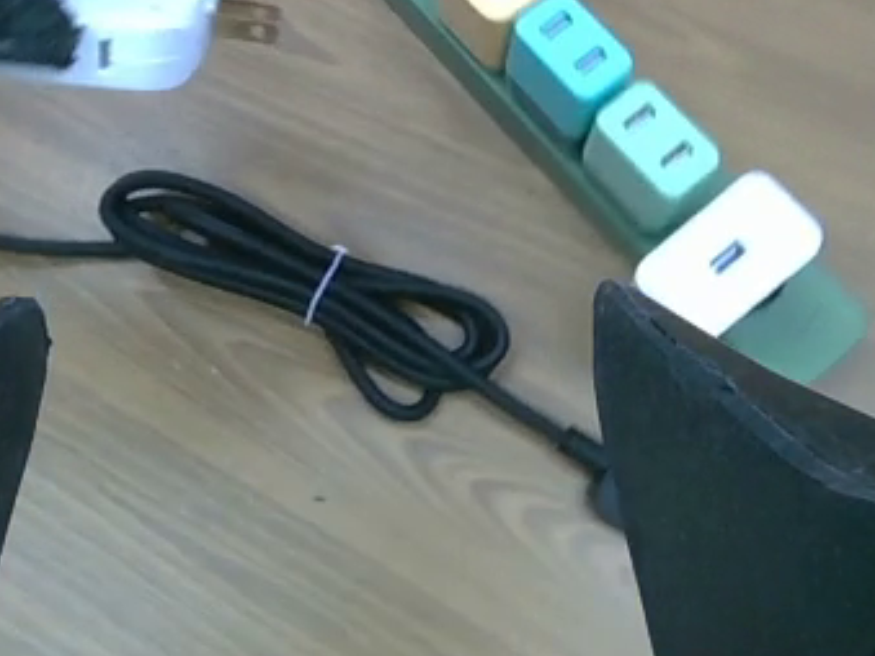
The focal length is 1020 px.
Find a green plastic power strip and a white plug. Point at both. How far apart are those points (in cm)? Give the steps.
Green plastic power strip: at (814, 321), depth ≈ 36.2 cm
White plug: at (754, 236), depth ≈ 31.4 cm
Difference across the image ≈ 5.2 cm
Depth difference = 36.2 − 31.4 = 4.8 cm
Total distance = √(difference across the image² + depth difference²) = √(5.2² + 4.8²) = 7.1 cm
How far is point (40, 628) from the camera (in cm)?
38.5
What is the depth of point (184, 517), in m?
0.394
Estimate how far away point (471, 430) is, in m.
0.392
